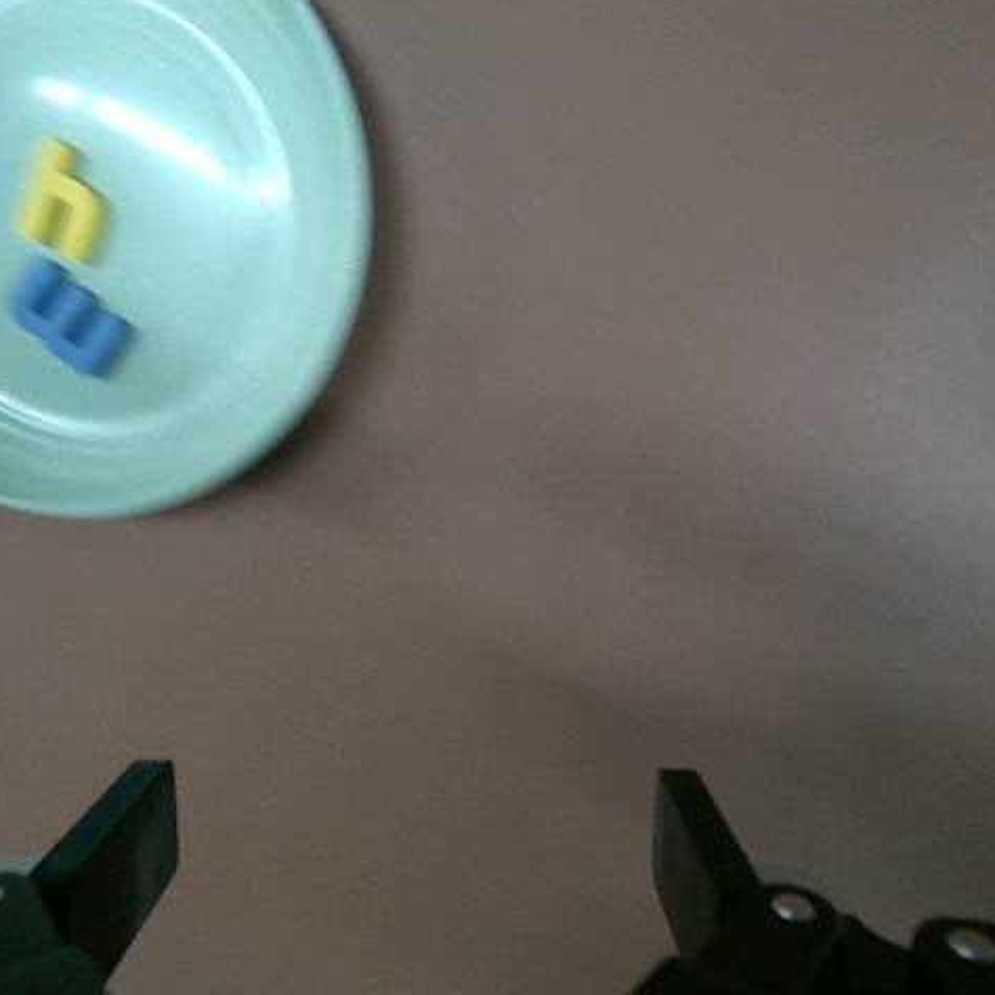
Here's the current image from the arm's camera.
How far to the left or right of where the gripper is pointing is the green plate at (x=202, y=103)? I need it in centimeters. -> left 7.5 cm
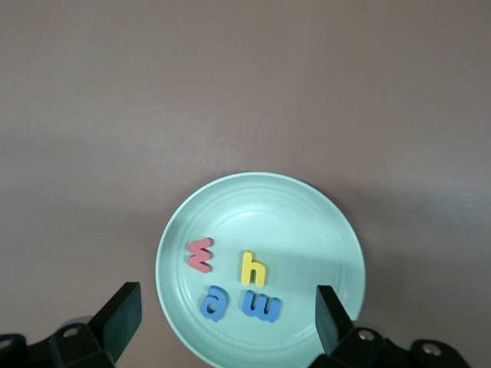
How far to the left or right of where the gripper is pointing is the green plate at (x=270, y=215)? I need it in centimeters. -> right 3.3 cm
